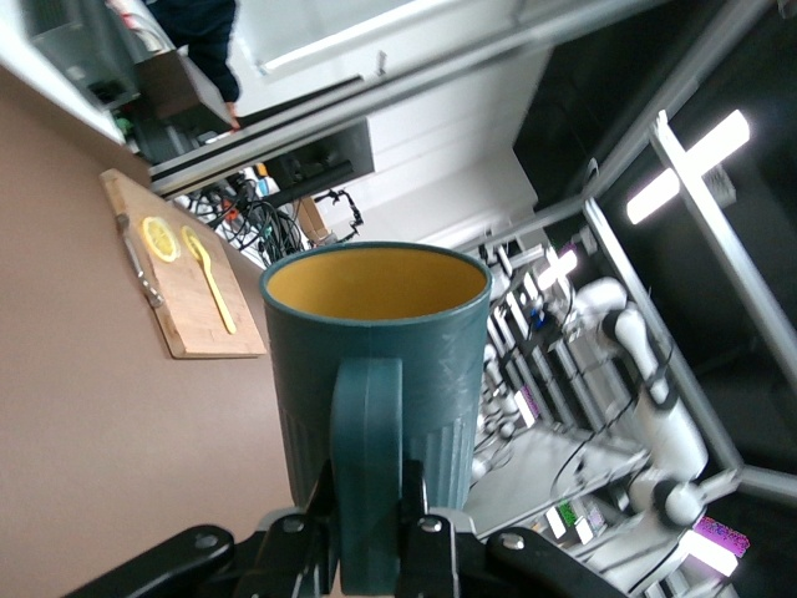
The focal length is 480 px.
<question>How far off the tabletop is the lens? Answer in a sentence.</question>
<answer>The lens's height over the tabletop is 9.5 inches.</answer>
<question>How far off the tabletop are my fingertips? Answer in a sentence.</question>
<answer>The fingertips are 8.4 inches off the tabletop.</answer>
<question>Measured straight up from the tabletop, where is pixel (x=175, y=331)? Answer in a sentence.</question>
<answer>Measured up from the tabletop, pixel (x=175, y=331) is at 0.6 inches.</answer>
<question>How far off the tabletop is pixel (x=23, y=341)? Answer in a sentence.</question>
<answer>Pixel (x=23, y=341) is 0.0 inches above the tabletop.</answer>
